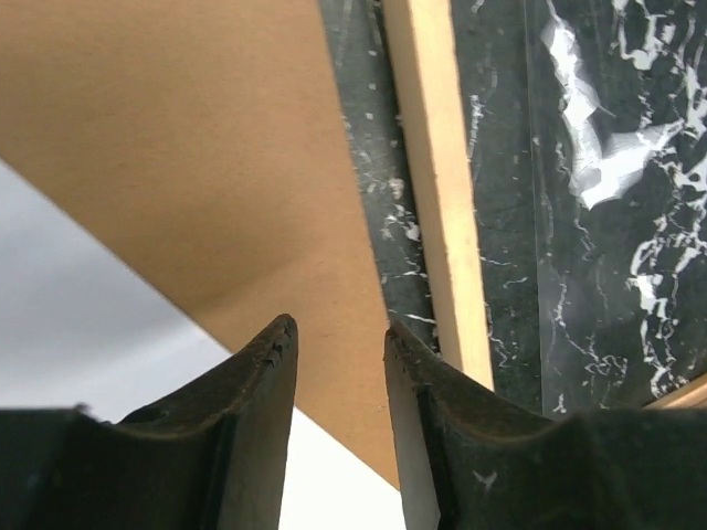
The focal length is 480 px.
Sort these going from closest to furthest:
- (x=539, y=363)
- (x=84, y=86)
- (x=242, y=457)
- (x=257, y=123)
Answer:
(x=242, y=457) → (x=84, y=86) → (x=257, y=123) → (x=539, y=363)

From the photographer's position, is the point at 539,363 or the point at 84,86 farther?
the point at 539,363

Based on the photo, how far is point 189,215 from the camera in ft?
0.545

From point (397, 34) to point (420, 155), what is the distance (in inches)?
1.67

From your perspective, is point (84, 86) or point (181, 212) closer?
point (84, 86)

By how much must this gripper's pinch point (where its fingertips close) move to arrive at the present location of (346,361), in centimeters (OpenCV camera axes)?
(0.1, 2.4, 6.5)

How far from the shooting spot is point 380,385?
227 millimetres

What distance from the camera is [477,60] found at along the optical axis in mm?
188

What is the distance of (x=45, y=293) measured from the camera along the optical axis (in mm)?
158

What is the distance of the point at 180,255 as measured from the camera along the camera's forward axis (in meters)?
0.170

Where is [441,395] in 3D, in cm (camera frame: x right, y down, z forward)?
(1.6, 2.3, 8.5)

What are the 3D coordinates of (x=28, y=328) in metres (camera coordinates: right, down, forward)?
(-0.112, 0.022, 0.160)

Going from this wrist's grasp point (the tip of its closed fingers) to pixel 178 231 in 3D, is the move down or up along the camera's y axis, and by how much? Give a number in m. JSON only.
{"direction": "up", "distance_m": 0.031}

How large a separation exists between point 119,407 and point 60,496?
6.71 inches

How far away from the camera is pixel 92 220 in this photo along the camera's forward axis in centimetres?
15.5

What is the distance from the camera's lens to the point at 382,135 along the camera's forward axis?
0.185m

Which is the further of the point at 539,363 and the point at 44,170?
the point at 539,363

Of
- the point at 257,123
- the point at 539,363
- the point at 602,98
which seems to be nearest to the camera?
the point at 257,123

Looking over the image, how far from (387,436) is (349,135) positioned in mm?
149

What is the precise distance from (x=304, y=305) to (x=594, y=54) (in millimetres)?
165

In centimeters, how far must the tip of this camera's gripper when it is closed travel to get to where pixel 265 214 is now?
5.4

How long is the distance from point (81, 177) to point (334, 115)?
87mm

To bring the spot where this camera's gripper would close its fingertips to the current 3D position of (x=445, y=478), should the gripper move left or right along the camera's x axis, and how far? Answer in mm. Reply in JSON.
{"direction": "right", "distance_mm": 16}

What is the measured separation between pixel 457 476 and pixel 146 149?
0.463ft

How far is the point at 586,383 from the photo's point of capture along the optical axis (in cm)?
29.0

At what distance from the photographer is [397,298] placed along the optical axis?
0.216 meters

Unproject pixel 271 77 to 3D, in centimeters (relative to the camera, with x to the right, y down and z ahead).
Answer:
(-2.8, -6.3, 15.9)
